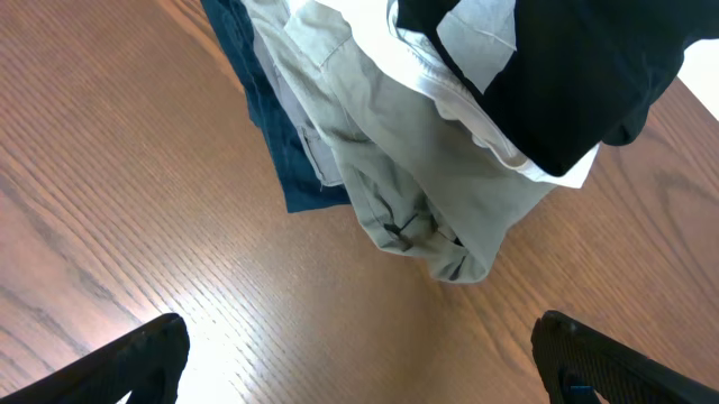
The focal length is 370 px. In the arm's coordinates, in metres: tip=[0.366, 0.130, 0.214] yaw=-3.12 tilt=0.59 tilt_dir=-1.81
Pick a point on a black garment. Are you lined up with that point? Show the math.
Black garment: pixel (592, 66)
Where the gripper would land: (315, 269)
Offset right in the image ≈ 0.155 m
Offset up in the image ≈ 0.131 m
Image right, in the arm's axes = (cos(yaw), sin(yaw)) = (cos(-3.12), sin(-3.12)) = (-1.000, -0.022)
Image up, in the arm's axes = (-sin(yaw), cos(yaw)) = (0.022, -1.000)
Move = offset right × image right + offset up × image up = 0.155 × (-1.000, -0.022) + 0.131 × (0.022, -1.000) = (-0.152, -0.134) m
Target = tip + move = (0.366, 0.130) + (-0.152, -0.134) = (0.214, -0.004) m
Length of the move = √((-0.152)² + (-0.134)²) = 0.203 m
Lined up (within 0.02 m)? 0.203 ≥ 0.02, so no
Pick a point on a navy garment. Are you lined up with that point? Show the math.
Navy garment: pixel (308, 196)
Where the gripper would land: (315, 269)
Offset right in the image ≈ -0.009 m
Offset up in the image ≈ 0.061 m
Image right, in the arm's axes = (cos(yaw), sin(yaw)) = (cos(-3.12), sin(-3.12)) = (-1.000, -0.022)
Image up, in the arm's axes = (-sin(yaw), cos(yaw)) = (0.022, -1.000)
Move = offset right × image right + offset up × image up = -0.009 × (-1.000, -0.022) + 0.061 × (0.022, -1.000) = (0.010, -0.061) m
Target = tip + move = (0.366, 0.130) + (0.010, -0.061) = (0.376, 0.069) m
Length of the move = √(0.010² + (-0.061)²) = 0.062 m
Lined up (within 0.02 m)? 0.062 ≥ 0.02, so no
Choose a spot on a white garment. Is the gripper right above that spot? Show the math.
White garment: pixel (398, 48)
Where the gripper would land: (315, 269)
Offset right in the image ≈ 0.042 m
Offset up in the image ≈ 0.146 m
Image right, in the arm's axes = (cos(yaw), sin(yaw)) = (cos(-3.12), sin(-3.12)) = (-1.000, -0.022)
Image up, in the arm's axes = (-sin(yaw), cos(yaw)) = (0.022, -1.000)
Move = offset right × image right + offset up × image up = 0.042 × (-1.000, -0.022) + 0.146 × (0.022, -1.000) = (-0.039, -0.147) m
Target = tip + move = (0.366, 0.130) + (-0.039, -0.147) = (0.327, -0.017) m
Length of the move = √((-0.039)² + (-0.147)²) = 0.152 m
Lined up (within 0.02 m)? 0.152 ≥ 0.02, so no
